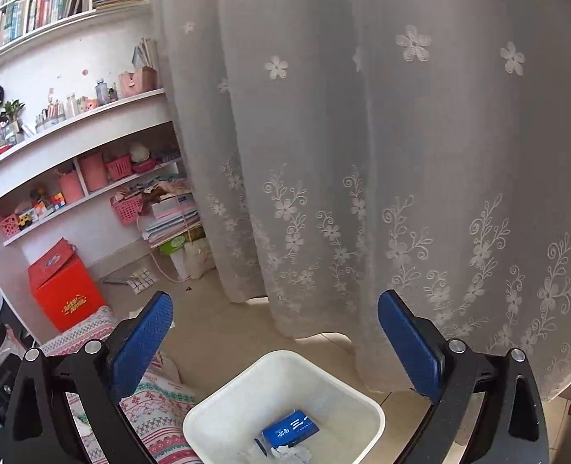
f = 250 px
what is distance of point <384, 242> to the camera
Round it.

13 in

Estimate the distance from the camera to point <257, 324>. Round it.

30 in

How far away does point <368, 29> sit from the point where this was shot? Round it.

8 in

What is the direct line distance between point <427, 360> and point <317, 256>? Round it.

18 in

depth check: point <317, 256> vs point <427, 360>, which is farther

Point <317, 256>

